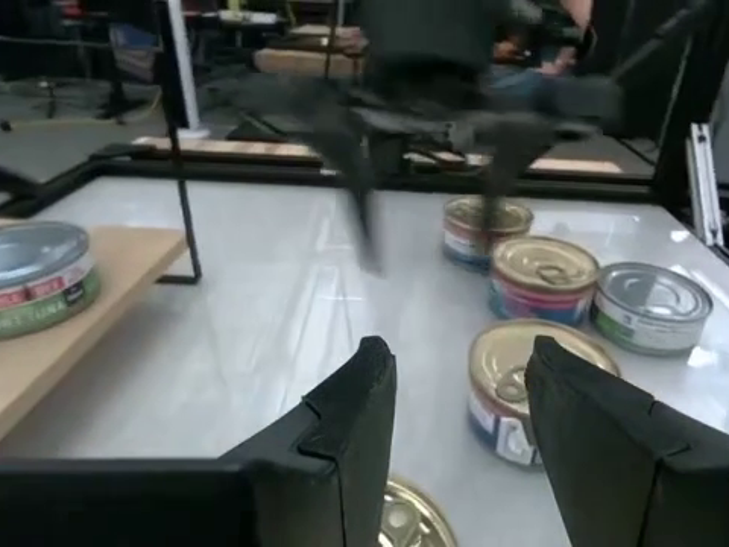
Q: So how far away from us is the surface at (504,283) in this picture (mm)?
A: approx. 368 mm
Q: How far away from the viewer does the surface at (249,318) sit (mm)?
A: approx. 386 mm
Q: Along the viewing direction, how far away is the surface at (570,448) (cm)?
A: approx. 7.7 cm
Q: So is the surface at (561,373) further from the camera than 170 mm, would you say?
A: no
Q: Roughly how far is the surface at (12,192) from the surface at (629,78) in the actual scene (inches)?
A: approx. 26.6 in
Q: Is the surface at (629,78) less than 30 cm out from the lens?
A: no
